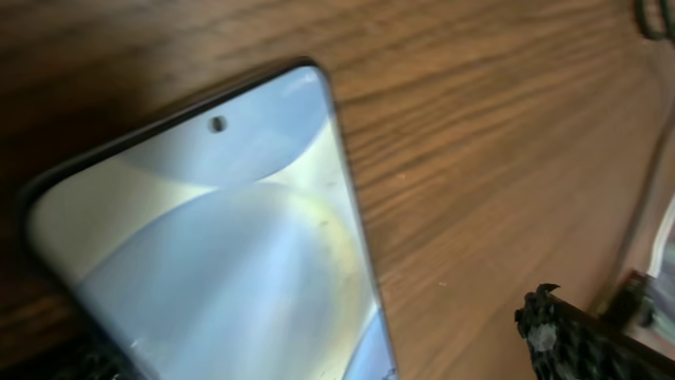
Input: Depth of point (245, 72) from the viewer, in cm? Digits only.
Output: 8.9
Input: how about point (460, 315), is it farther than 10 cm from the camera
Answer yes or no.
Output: yes
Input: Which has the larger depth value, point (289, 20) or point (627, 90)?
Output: point (627, 90)
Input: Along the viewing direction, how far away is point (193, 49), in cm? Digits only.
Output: 8.1
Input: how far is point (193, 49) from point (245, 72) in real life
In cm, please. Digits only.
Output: 1.3
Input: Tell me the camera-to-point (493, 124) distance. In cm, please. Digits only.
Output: 16.2
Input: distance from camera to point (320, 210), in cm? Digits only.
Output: 11.4
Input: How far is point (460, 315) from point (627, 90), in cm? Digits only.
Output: 20.8
